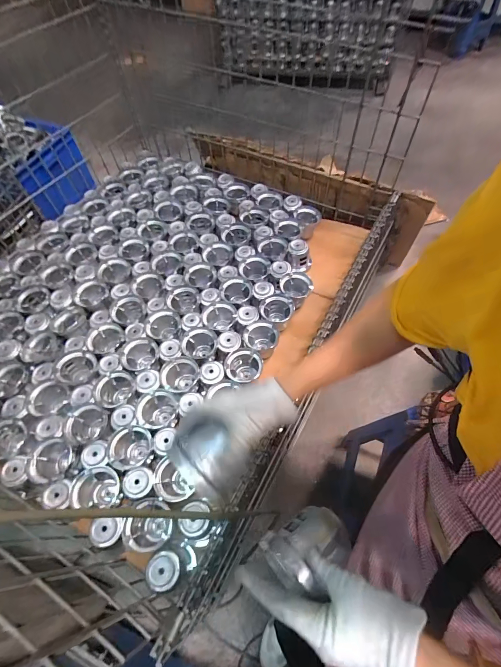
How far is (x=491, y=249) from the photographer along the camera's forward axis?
0.175 m

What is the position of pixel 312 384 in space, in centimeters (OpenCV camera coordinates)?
(7.6, 6.3, 35.8)

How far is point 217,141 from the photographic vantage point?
1.078 metres

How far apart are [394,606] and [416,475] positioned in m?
0.173

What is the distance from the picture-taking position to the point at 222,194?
42.01 inches

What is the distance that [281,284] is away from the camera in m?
0.879

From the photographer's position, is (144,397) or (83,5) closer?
(144,397)

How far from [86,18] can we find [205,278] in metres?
0.746

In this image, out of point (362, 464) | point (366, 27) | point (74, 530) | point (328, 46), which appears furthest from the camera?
point (328, 46)

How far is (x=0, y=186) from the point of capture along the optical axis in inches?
47.27

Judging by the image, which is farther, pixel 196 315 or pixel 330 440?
pixel 330 440

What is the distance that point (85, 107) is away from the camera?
125.8cm

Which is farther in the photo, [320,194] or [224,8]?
[224,8]

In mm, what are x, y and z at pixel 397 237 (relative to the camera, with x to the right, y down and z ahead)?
(508, -319, 1048)

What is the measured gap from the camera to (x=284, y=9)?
1.736 metres

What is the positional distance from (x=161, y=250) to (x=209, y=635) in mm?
1051

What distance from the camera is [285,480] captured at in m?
0.931

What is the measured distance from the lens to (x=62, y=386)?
0.730m

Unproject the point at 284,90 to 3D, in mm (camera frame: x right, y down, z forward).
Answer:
(221, -1480, 2022)

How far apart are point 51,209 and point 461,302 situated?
1.263 meters

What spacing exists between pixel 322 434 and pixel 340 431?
0.207 feet

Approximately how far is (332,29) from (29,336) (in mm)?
2234

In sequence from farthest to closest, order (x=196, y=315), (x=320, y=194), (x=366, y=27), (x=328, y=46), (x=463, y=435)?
1. (x=328, y=46)
2. (x=366, y=27)
3. (x=320, y=194)
4. (x=196, y=315)
5. (x=463, y=435)
